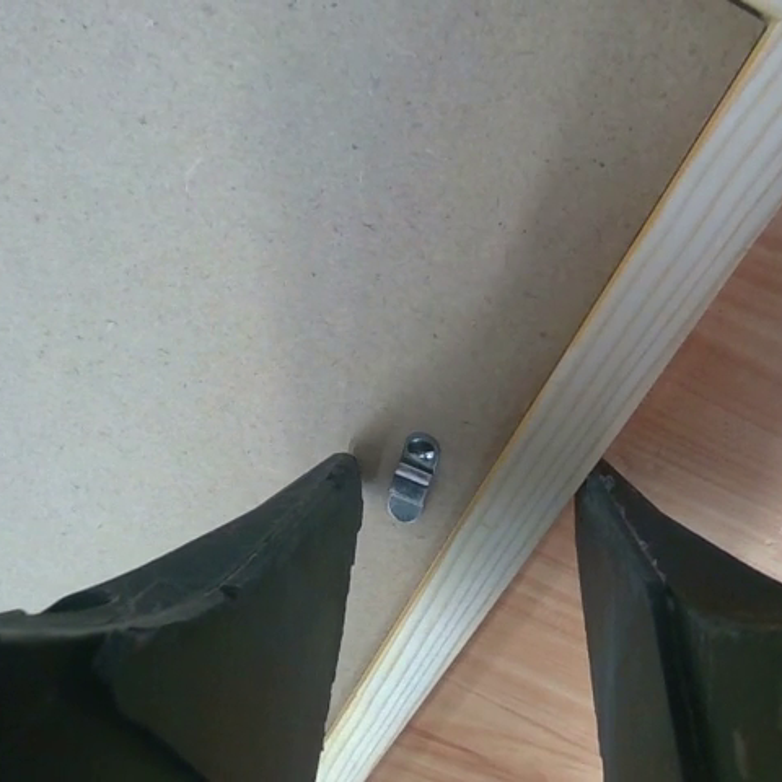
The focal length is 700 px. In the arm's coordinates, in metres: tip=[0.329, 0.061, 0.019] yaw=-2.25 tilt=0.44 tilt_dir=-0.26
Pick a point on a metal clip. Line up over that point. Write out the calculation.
Metal clip: at (412, 479)
Where the gripper would land: (462, 468)
Error right in the image ≈ -0.011 m
Error up in the image ≈ -0.002 m
Image right, in the arm's axes = (cos(yaw), sin(yaw)) = (cos(-2.25), sin(-2.25)) = (-0.628, -0.778)
Image up, in the arm's axes = (-sin(yaw), cos(yaw)) = (0.778, -0.628)
Move = error right * image right + error up * image up = -0.011 * (-0.628, -0.778) + (-0.002) * (0.778, -0.628) = (0.005, 0.010) m
Goal = tip + move = (0.329, 0.061) + (0.005, 0.010) = (0.334, 0.071) m
Distance to move = sqrt(0.005^2 + 0.010^2) = 0.011 m
Already lined up (within 0.02 m)? 0.011 < 0.02, so yes
